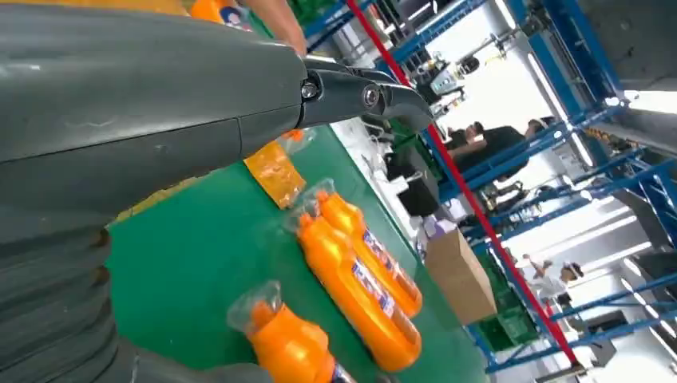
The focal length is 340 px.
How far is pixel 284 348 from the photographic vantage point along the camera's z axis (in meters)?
0.333

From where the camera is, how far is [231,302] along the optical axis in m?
0.386

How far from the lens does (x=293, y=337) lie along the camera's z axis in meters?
0.340

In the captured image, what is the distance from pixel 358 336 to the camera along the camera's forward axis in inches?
22.13

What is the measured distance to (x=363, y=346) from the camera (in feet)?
1.846

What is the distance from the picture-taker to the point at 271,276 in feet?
1.514

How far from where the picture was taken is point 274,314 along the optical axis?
0.353 metres

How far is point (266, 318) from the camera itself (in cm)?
34.8

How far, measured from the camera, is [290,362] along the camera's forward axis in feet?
1.074
